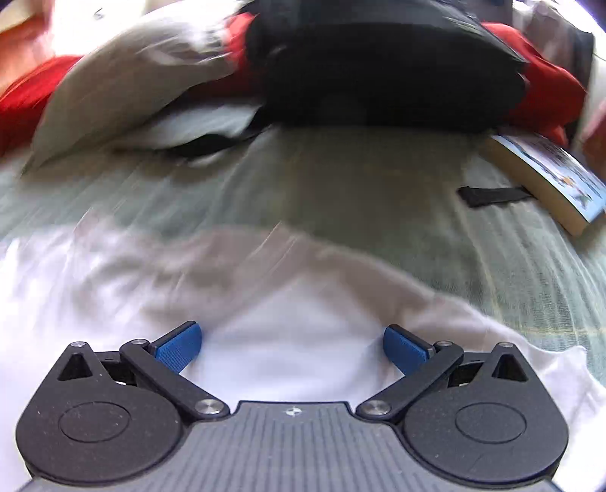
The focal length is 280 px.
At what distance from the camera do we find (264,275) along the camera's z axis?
0.531 ft

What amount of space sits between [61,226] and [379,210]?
302 millimetres

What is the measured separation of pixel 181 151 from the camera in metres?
0.267

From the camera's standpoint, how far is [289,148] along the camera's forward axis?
0.274 m

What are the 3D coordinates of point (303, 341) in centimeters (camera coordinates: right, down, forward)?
(0.5, 4.0, 13.6)

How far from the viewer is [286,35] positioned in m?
0.185

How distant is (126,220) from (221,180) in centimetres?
9.1

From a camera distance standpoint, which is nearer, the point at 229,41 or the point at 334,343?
the point at 334,343

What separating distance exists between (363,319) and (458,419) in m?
0.099

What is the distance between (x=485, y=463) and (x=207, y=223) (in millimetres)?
208

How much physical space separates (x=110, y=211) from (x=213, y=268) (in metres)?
0.145

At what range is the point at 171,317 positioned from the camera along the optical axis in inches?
5.79

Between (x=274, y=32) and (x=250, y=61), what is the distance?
0.257ft

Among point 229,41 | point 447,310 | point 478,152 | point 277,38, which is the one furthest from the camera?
point 229,41

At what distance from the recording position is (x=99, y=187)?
253mm

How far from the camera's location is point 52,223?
0.724 feet

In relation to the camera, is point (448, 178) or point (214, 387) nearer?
point (214, 387)

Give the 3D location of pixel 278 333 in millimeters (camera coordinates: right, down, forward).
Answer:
(-7, 37, 139)

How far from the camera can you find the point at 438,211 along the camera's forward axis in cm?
20.4

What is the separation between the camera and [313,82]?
23.6cm

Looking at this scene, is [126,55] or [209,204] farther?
[126,55]

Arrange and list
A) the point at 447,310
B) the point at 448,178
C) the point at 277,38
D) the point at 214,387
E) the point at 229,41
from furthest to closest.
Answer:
the point at 229,41
the point at 448,178
the point at 277,38
the point at 447,310
the point at 214,387

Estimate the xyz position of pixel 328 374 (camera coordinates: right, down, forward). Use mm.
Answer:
(17, 54, 124)
